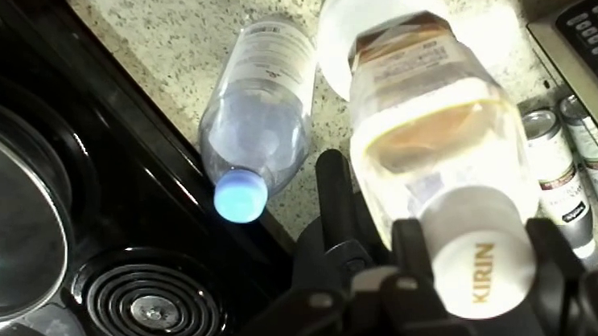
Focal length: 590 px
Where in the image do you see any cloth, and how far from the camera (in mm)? Not in this picture
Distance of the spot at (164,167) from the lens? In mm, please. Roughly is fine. About 605 mm
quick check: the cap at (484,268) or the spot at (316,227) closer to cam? The cap at (484,268)
